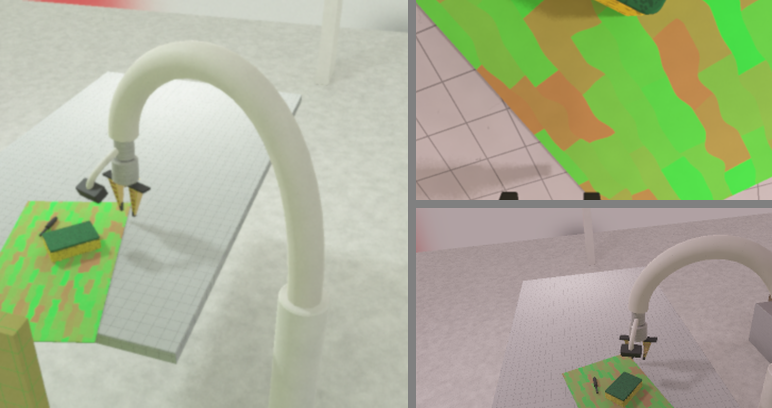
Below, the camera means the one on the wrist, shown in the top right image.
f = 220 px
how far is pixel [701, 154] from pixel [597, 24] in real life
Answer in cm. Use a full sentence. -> The real-world distance between pixel [597, 24] and pixel [701, 154] is approximately 8.4cm.
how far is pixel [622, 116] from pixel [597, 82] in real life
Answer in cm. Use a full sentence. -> The real-world distance between pixel [597, 82] and pixel [622, 116] is approximately 2.1cm.
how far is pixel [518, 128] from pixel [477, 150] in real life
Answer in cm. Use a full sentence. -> The real-world distance between pixel [477, 150] and pixel [518, 128] is approximately 2.7cm.
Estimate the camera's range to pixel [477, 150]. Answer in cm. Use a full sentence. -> In this image, the depth of pixel [477, 150] is roughly 11.1cm.
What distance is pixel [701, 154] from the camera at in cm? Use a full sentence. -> The camera is separated from pixel [701, 154] by 12.2cm.
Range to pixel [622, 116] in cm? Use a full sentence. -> The estimated depth of pixel [622, 116] from the camera is 11.0cm.
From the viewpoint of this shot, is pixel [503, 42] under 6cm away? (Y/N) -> N
